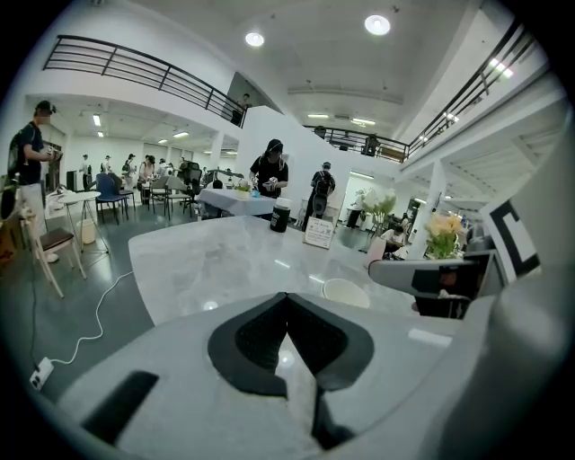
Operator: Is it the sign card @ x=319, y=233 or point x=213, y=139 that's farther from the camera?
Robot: Point x=213, y=139
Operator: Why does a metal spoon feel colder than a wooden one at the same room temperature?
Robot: Metal conducts heat away from your hand faster than wood does.
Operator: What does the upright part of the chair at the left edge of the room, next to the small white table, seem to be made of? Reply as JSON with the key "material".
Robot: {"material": "wood"}
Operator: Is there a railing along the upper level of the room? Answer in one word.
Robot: Yes
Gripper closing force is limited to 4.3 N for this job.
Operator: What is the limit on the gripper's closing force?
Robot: The gripper's closing force is limited to 4.3 N.
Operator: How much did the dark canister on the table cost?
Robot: Can't tell from the photo.
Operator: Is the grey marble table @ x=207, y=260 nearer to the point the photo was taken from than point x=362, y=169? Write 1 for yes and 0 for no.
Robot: 1
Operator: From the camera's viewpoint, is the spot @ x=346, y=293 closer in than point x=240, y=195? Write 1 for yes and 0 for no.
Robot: 1
